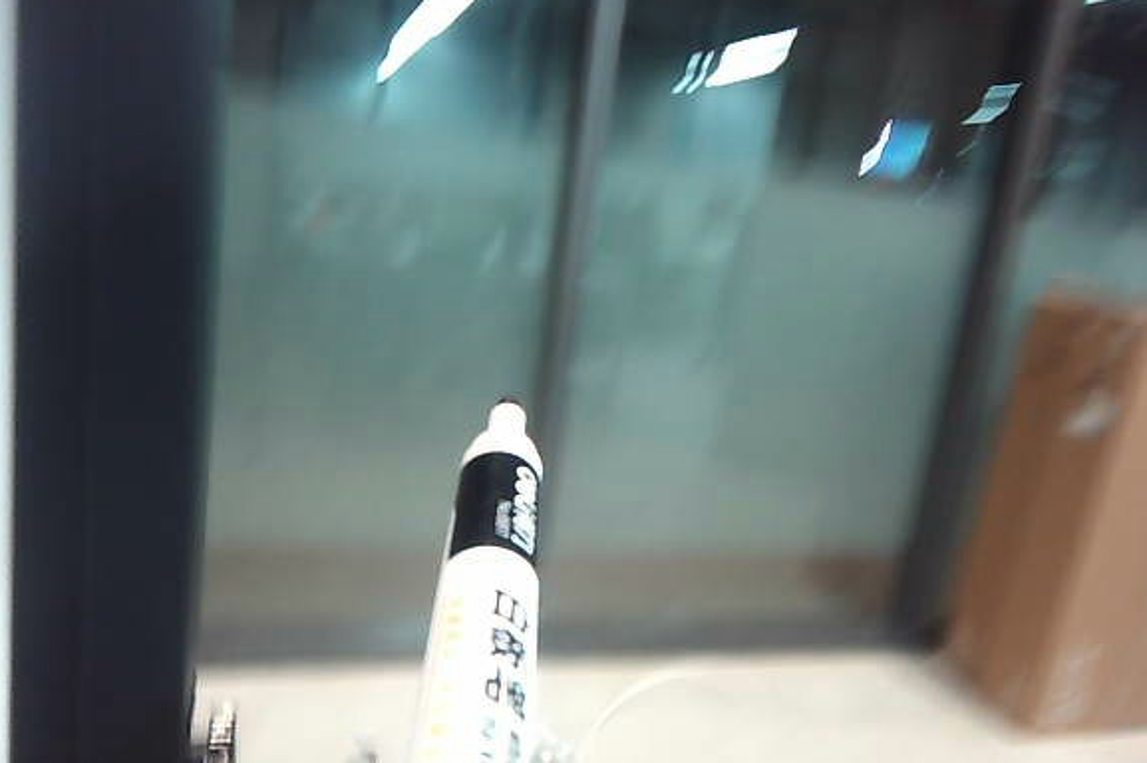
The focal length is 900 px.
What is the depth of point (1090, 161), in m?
1.678
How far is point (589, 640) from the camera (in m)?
1.899
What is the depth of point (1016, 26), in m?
1.612
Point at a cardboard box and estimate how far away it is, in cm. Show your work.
Location: (1064, 521)
Opposite edges: (1053, 295), (1053, 732)
Size in the image = 732 - 295 = 437 px
True size ≈ 76.2 cm
Distance from the camera = focal length × true size / size in the image = 900 × 76.2 / 437 = 156.9 cm
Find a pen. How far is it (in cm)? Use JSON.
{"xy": [490, 603], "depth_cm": 11.3}
